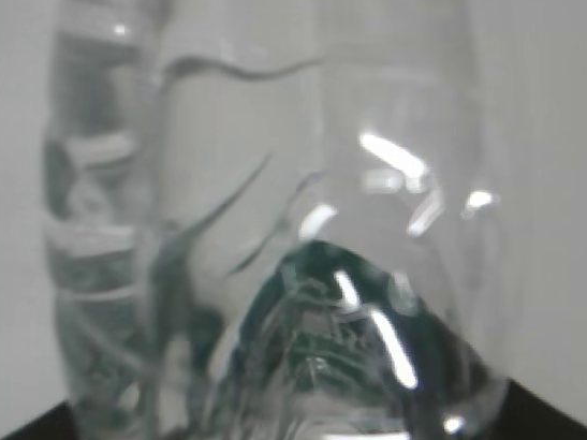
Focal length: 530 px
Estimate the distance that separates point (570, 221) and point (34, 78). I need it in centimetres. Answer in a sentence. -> Point (34, 78) lies at a distance from point (570, 221) of about 32.0 cm.
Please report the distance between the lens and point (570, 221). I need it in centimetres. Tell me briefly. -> Looking through the camera, point (570, 221) is about 32.1 cm away.
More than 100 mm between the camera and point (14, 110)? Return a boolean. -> True
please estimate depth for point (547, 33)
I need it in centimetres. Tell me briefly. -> In camera coordinates, point (547, 33) has a depth of 34.2 cm.
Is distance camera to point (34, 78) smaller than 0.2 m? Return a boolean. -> False
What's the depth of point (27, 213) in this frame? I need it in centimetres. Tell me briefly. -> Along the camera's viewing axis, point (27, 213) is 29.4 cm out.
